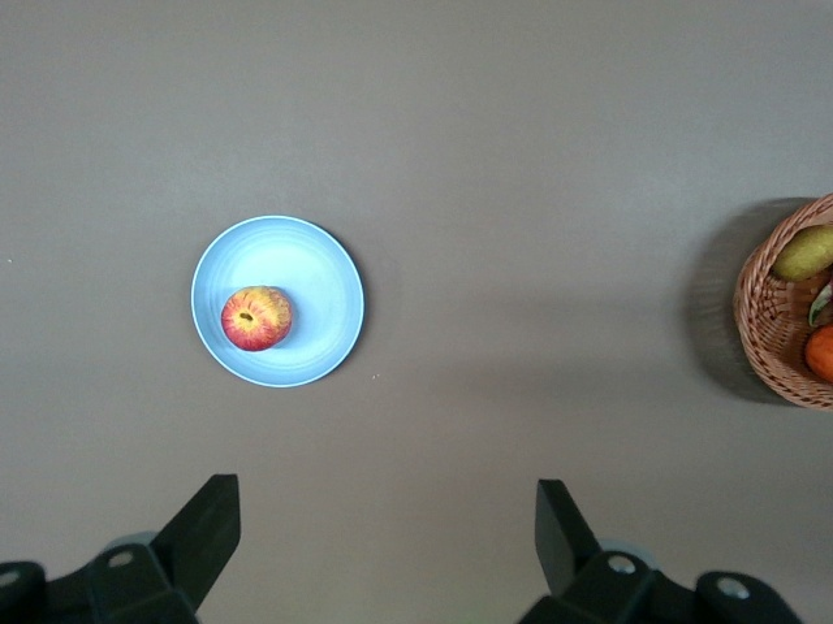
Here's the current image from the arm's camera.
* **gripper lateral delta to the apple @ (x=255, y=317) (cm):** left 16.6
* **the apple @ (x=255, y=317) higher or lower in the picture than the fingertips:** higher
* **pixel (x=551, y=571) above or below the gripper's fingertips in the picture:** below
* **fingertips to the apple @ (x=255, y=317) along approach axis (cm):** 37.7
